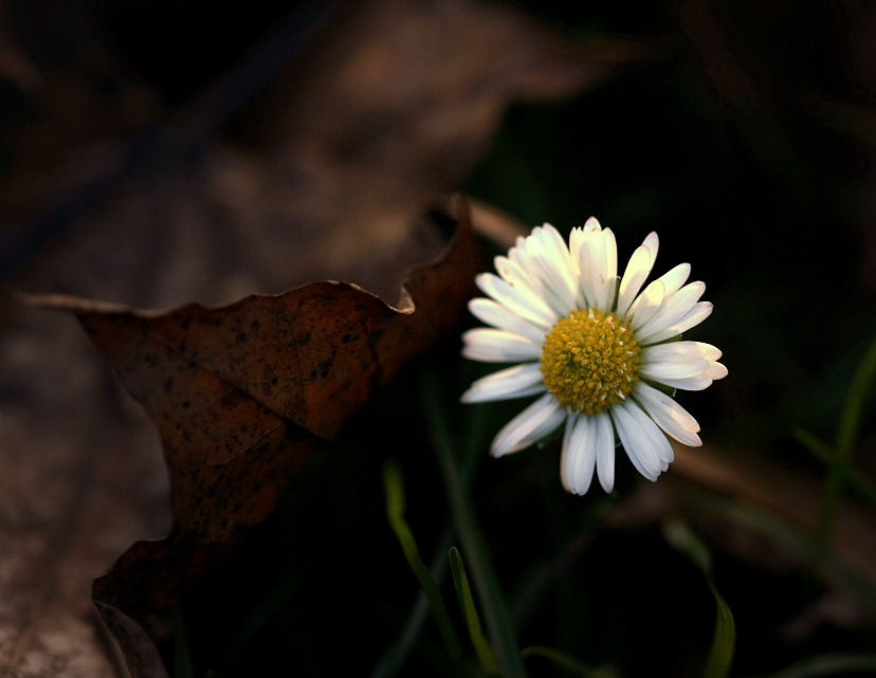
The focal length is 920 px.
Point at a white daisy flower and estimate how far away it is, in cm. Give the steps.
Location: (591, 351)
Opposite edges: (517, 239), (668, 465)
Size in pixels = √((668 − 517)² + (465 − 239)²) = 272 px
Real size ≈ 2.1 cm
Depth = focal length × real size / size in pixels = 920 × 2.1 / 272 = 7.1 cm
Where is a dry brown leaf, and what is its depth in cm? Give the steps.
Location: (250, 407)
Opposite edges: (97, 606), (457, 204)
Size in pixels = √((457 − 97)² + (606 − 204)²) = 540 px
Real size ≈ 4.2 cm
Depth = focal length × real size / size in pixels = 920 × 4.2 / 540 = 7.2 cm
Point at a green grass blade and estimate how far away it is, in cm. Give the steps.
Location: (415, 557)
Opposite edges: (383, 466), (457, 659)
Size in pixels = √((457 − 383)² + (659 − 466)²) = 207 px
Real size ≈ 1.6 cm
Depth = focal length × real size / size in pixels = 920 × 1.6 / 207 = 7.1 cm
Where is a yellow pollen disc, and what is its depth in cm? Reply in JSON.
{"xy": [590, 361], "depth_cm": 7.1}
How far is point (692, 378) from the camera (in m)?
0.067
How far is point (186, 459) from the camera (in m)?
0.069
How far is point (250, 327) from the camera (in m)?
0.071
